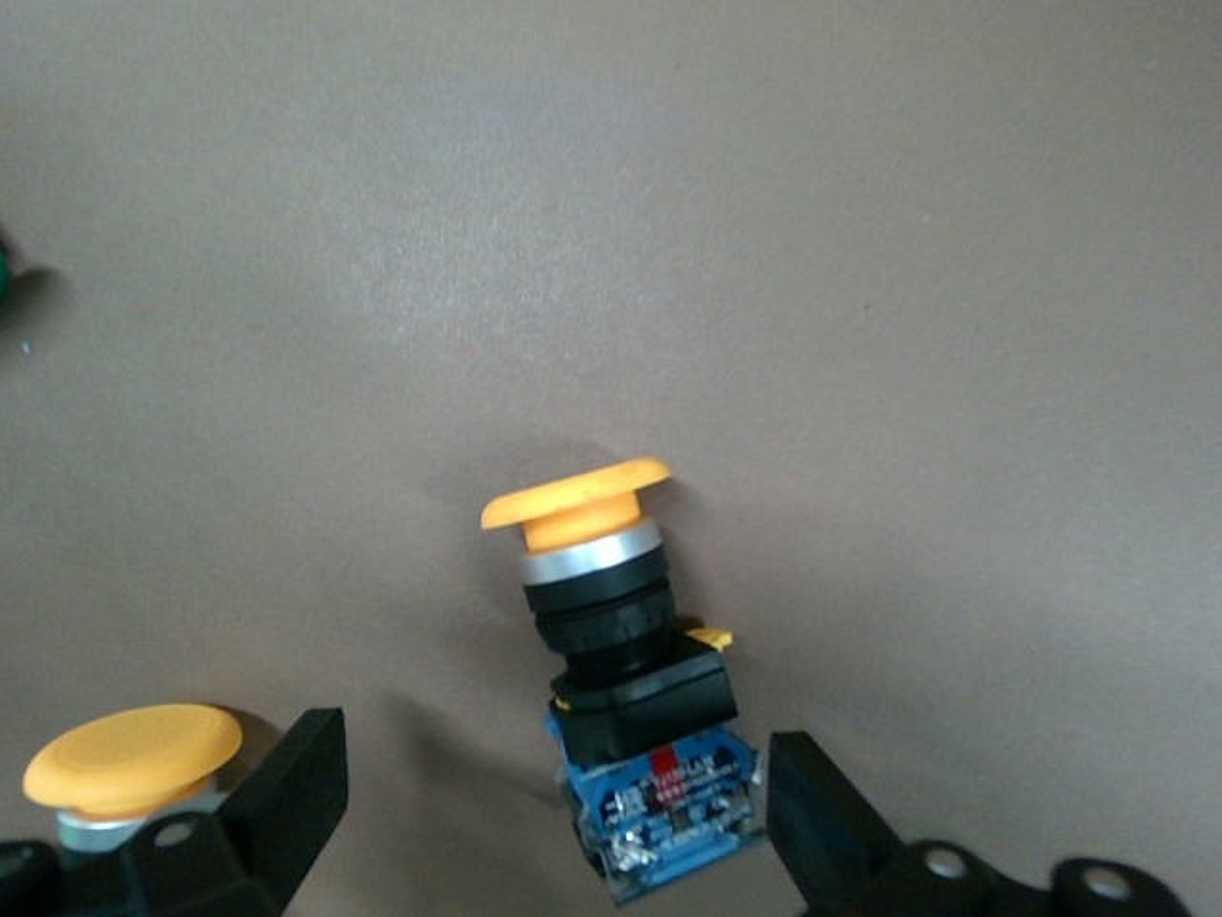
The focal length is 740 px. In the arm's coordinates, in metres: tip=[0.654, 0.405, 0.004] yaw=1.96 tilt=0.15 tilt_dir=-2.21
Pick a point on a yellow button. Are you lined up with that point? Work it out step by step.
Yellow button: at (602, 610)
Where the gripper would land: (567, 730)
Gap right in the image ~ 0.011 m
Gap up in the image ~ 0.031 m
Image right, in the arm's axes = (cos(yaw), sin(yaw)) = (cos(1.96), sin(1.96)) = (-0.379, 0.925)
Image up, in the arm's axes = (-sin(yaw), cos(yaw)) = (-0.925, -0.379)
Move = gap right * image right + gap up * image up = 0.011 * (-0.379, 0.925) + 0.031 * (-0.925, -0.379) = (-0.033, -0.002) m
Target = tip + move = (0.654, 0.405) + (-0.033, -0.002) = (0.621, 0.403) m
Length of the move = sqrt((-0.033)**2 + (-0.002)**2) = 0.033 m
Lined up (within 0.02 m)? 0.033 >= 0.02, so no
